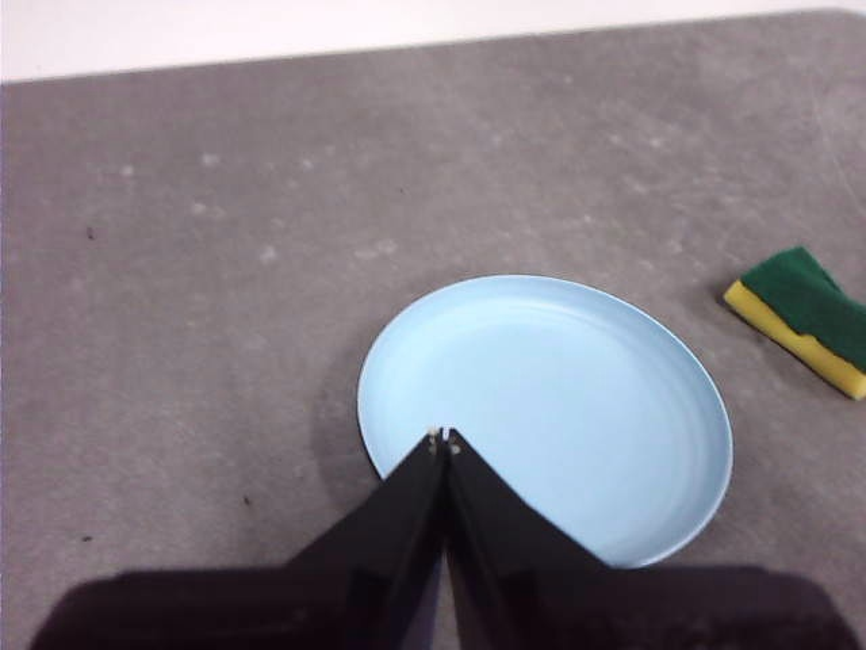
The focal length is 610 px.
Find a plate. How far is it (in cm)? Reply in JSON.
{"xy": [585, 402], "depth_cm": 37.0}
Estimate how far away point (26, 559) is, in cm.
28.8
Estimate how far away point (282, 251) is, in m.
0.460
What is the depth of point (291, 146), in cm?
56.5
